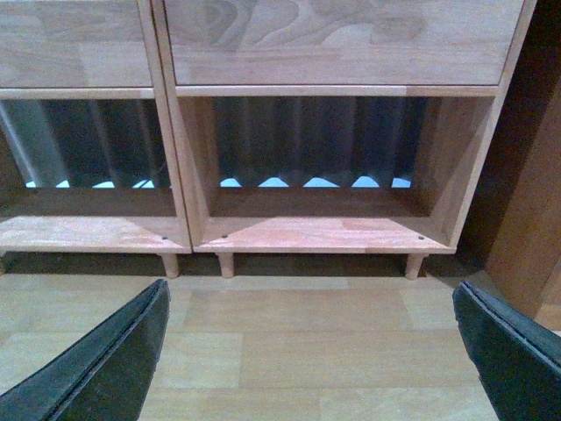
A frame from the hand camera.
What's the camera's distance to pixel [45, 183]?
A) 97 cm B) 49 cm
A
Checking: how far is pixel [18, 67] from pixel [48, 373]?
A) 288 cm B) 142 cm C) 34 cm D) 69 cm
D
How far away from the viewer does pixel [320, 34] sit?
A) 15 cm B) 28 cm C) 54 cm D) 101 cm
C
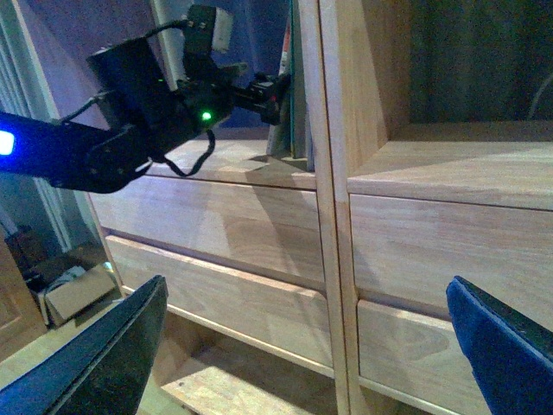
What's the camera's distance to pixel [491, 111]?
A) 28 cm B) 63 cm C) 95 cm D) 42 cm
B
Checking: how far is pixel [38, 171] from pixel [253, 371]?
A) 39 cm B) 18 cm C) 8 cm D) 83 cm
D
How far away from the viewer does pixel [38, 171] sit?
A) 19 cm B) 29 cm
B
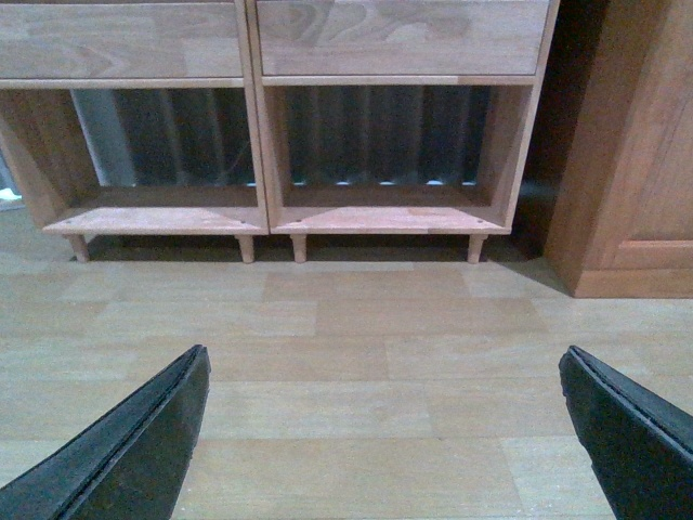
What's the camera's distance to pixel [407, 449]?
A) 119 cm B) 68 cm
B
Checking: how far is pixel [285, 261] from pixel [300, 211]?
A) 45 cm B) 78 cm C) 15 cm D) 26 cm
C
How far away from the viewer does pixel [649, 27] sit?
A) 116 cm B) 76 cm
B
